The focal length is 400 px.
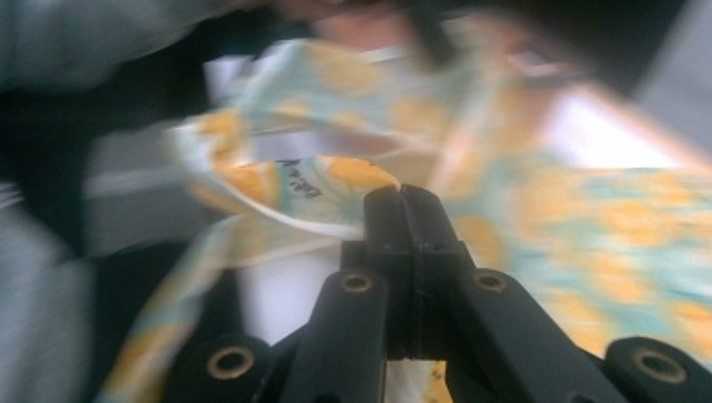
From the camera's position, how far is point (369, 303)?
6.7 centimetres

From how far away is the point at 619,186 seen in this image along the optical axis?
1.273 ft

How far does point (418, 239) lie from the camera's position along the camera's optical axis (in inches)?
3.20

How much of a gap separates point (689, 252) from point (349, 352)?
1.324 ft

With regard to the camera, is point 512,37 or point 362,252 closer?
point 362,252

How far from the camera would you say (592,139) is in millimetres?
471

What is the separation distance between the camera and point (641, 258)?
0.328 m

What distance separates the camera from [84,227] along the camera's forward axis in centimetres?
30.0

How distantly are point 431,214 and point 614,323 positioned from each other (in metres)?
0.268

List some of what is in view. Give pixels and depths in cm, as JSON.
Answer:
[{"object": "bag", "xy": [634, 225], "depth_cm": 35.4}]

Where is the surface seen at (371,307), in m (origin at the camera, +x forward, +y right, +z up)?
(0.067, 0.003, -0.018)

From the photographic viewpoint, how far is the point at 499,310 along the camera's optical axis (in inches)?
2.59

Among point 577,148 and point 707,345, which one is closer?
point 707,345

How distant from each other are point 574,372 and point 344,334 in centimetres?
3.2

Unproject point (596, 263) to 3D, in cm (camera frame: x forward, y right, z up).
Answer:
(31.8, 19.5, -5.0)

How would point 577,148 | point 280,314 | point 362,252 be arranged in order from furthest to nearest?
point 577,148 > point 280,314 > point 362,252

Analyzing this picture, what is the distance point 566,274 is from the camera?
30.7 cm
